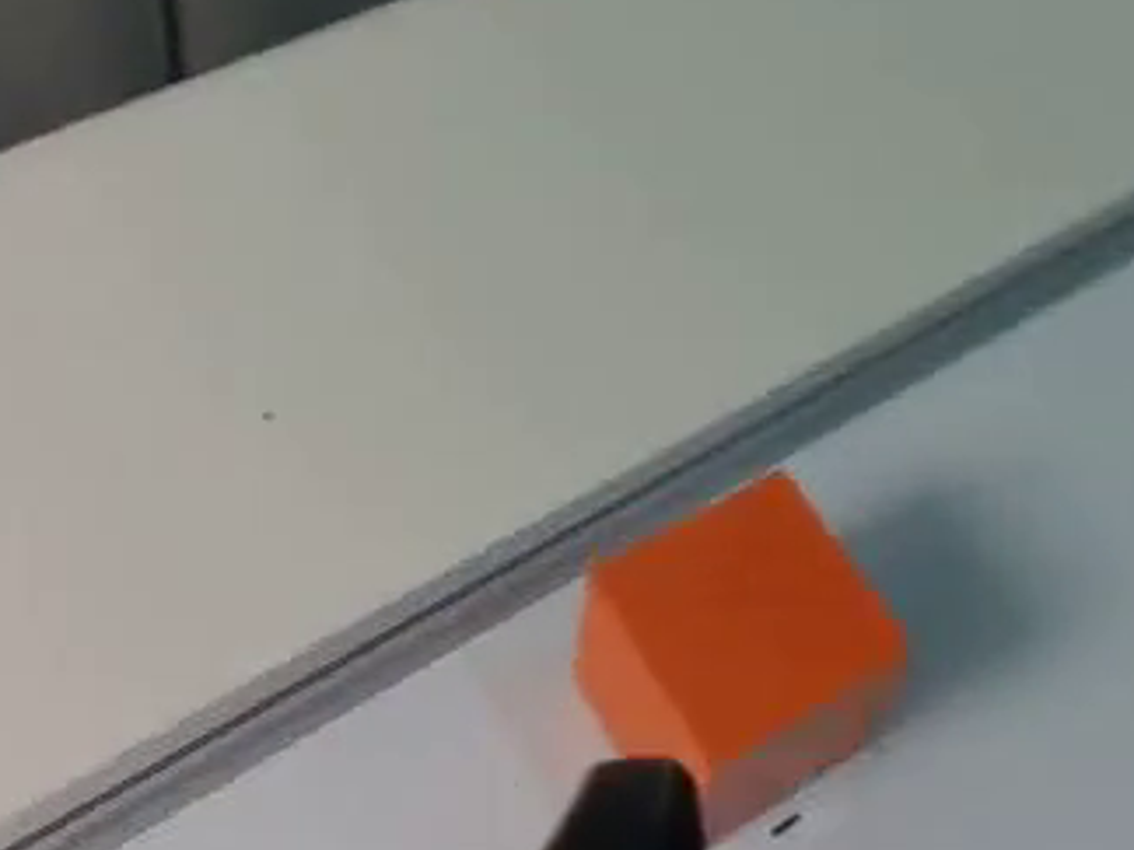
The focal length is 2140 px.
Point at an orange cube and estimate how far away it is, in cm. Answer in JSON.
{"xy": [736, 641], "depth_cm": 42.7}
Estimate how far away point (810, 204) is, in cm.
57.1
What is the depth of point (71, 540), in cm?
48.3
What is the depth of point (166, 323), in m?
0.521
